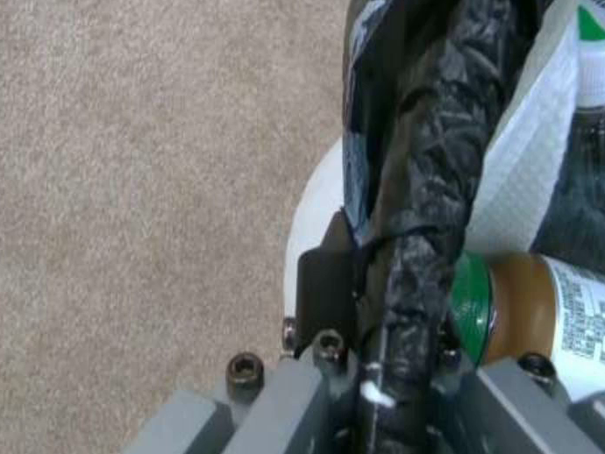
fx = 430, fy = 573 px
further back: the white tissue at 526,164 or the spot at 496,291:
The spot at 496,291
the spot at 144,227 camera depth:
43.5cm
depth to the spot at 535,451:
7.2cm
the spot at 57,395 depth (from camera):
37.2cm
distance from the spot at 60,45 to the white tissue at 526,164:
45.9cm
depth reading for the spot at 60,45:
44.3cm
distance from the spot at 144,227 to the spot at 57,395:
13.6cm
